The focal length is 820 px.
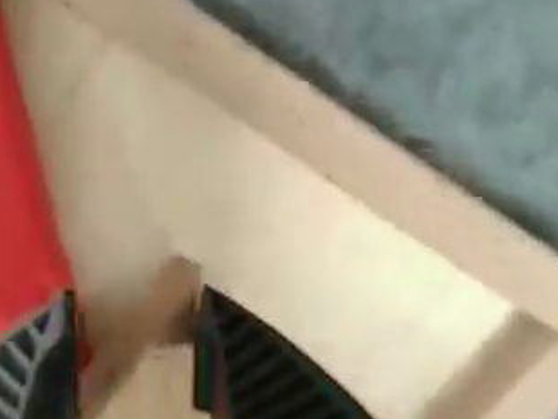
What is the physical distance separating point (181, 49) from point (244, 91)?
1.0 cm

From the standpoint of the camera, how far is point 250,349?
111 millimetres

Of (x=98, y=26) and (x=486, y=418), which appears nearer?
(x=98, y=26)

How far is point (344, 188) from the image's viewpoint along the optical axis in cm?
12.0

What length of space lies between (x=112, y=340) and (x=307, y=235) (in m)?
0.04

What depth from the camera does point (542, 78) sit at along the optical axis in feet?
0.40

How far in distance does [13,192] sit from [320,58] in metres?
0.05

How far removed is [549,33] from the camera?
0.391 ft

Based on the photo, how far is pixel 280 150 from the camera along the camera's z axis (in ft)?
0.39

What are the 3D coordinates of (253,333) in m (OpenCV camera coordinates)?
(-0.003, 0.017, 0.114)

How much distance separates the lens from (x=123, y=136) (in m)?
0.12

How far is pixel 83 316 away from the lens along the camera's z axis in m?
0.13

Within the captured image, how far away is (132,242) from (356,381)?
0.141 feet

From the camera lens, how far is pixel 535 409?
13.3cm

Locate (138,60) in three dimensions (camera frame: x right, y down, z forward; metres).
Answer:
(-0.019, -0.021, 0.112)
